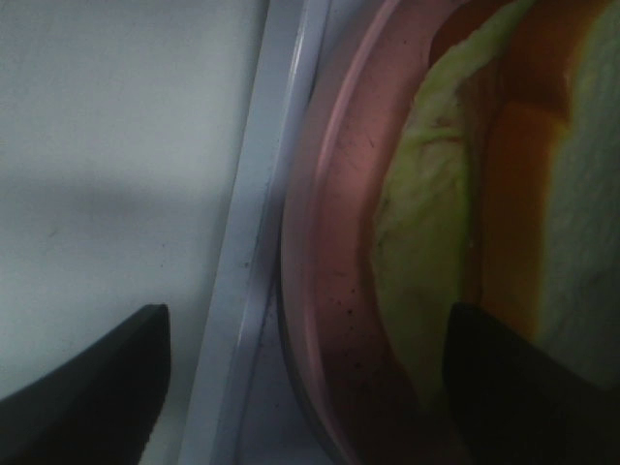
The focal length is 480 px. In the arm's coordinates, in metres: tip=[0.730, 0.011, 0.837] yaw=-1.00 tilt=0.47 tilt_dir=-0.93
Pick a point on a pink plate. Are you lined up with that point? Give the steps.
Pink plate: pixel (360, 391)
Spot straight below the gripper: (302, 330)
Error right in the image ~ 0.028 m
Error up in the image ~ -0.037 m
Image right, in the arm's axes = (cos(yaw), sin(yaw)) = (cos(-1.00), sin(-1.00)) = (0.540, -0.841)
Image up, in the arm's axes = (-sin(yaw), cos(yaw)) = (0.841, 0.540)
Move = error right * image right + error up * image up = 0.028 * (0.540, -0.841) + (-0.037) * (0.841, 0.540) = (-0.016, -0.044) m
Target = tip + move = (0.730, 0.011) + (-0.016, -0.044) = (0.714, -0.033) m
Length of the move = sqrt((-0.016)**2 + (-0.044)**2) = 0.047 m
Lined up (within 0.02 m)? 0.047 >= 0.02, so no
